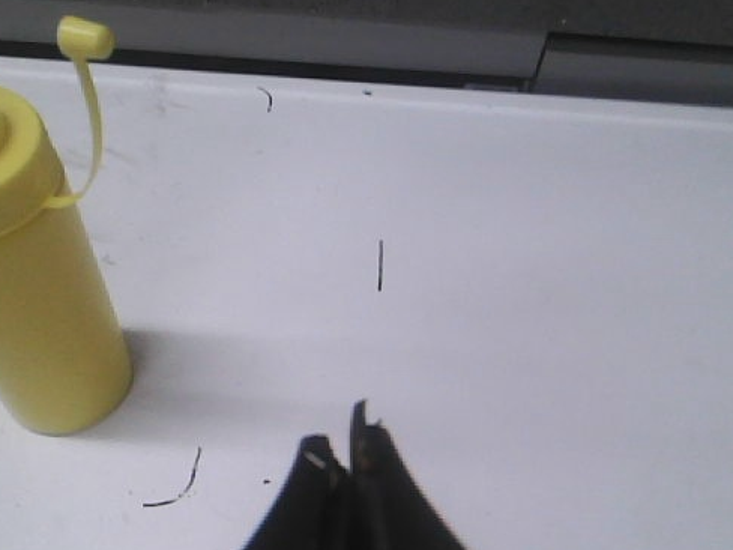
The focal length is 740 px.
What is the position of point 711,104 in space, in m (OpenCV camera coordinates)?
(0.245, -0.121, 0.545)

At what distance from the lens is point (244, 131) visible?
1.602 ft

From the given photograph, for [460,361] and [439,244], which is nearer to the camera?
[460,361]

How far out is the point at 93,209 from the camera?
0.437 metres

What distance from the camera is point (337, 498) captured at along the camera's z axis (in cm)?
9.0

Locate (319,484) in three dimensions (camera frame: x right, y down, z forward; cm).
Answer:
(-0.6, 2.6, 9.3)

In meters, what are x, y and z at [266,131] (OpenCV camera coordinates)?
(-0.066, -0.095, 0.490)

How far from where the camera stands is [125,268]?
0.412 metres

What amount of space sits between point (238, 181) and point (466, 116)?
166 millimetres

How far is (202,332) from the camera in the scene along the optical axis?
39.1cm

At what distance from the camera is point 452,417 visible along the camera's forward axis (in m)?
0.373

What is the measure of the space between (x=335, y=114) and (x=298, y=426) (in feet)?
0.763

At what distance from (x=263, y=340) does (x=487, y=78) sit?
0.871ft

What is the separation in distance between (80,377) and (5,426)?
6.2cm

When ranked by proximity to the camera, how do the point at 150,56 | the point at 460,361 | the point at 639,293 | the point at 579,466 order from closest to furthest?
the point at 579,466, the point at 460,361, the point at 639,293, the point at 150,56

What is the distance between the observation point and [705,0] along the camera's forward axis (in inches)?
18.13

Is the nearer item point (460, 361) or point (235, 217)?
point (460, 361)

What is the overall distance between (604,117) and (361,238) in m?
0.205

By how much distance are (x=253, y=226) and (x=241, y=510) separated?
17.2 cm

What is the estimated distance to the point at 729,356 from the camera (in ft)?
1.338

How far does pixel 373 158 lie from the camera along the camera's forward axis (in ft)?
1.583

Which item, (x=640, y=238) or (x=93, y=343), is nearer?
(x=93, y=343)

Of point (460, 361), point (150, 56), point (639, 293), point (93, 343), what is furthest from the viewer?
point (150, 56)
